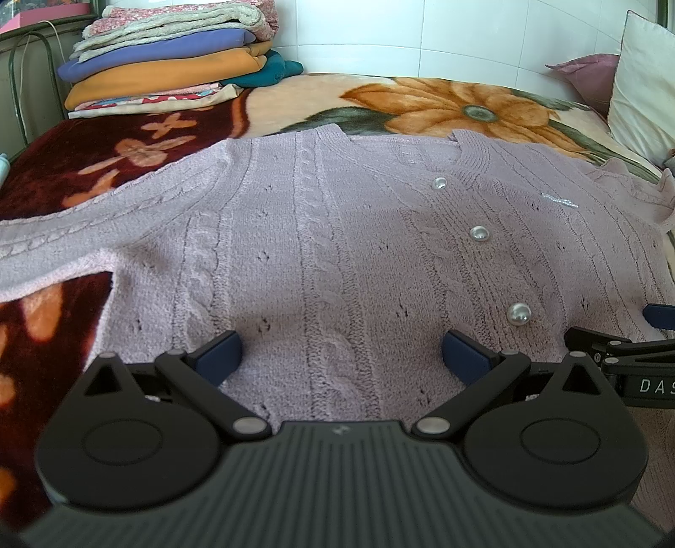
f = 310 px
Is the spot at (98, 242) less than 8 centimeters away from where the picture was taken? no
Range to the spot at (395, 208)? 22.3 centimeters
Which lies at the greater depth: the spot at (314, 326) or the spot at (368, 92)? the spot at (368, 92)
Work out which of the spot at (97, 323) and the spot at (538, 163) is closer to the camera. the spot at (97, 323)
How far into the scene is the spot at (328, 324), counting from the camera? 14.9 centimeters
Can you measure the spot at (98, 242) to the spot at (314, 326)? 19.2 centimeters
